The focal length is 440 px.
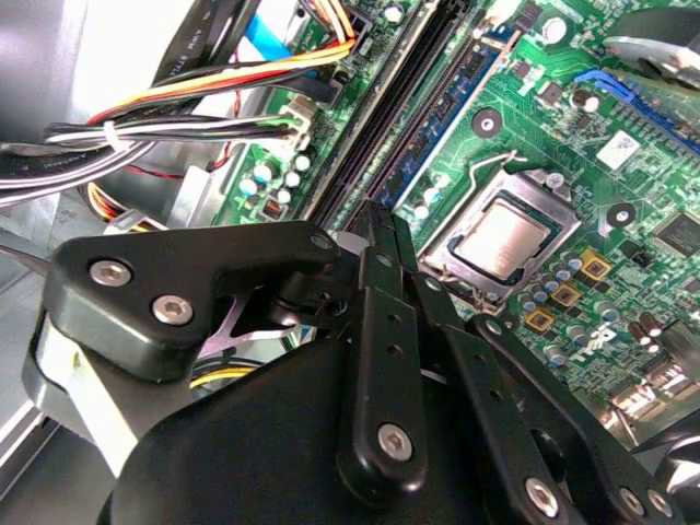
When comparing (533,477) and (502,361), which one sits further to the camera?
(502,361)

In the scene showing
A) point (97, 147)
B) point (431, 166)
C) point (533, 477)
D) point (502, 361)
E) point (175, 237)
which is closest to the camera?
point (533, 477)

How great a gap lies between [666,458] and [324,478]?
19.8cm

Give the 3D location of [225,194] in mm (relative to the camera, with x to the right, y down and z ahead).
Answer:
(-59, -31, 208)

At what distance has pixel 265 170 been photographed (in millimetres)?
188

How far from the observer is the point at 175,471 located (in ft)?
0.18

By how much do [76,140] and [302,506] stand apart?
0.13 metres

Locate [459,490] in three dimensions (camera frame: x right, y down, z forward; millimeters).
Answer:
(18, 38, 71)

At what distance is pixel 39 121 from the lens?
0.21m

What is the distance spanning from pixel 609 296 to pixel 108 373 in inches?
8.70

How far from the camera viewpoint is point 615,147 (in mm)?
176

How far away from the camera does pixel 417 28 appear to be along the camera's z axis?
149 millimetres

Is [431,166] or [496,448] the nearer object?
[496,448]

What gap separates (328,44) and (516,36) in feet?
0.23

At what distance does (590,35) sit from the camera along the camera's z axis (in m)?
0.16

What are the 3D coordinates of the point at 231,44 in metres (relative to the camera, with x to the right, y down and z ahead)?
(-0.035, -0.064, 0.128)

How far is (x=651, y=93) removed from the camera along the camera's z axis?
0.14 meters

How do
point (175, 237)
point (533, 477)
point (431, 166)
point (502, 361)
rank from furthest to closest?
point (431, 166) > point (502, 361) > point (175, 237) > point (533, 477)

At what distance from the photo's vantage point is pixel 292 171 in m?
0.18

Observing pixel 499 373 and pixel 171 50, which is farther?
pixel 171 50

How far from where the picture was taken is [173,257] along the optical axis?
8.7 cm

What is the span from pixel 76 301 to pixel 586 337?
23.2 centimetres

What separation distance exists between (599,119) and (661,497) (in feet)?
0.46
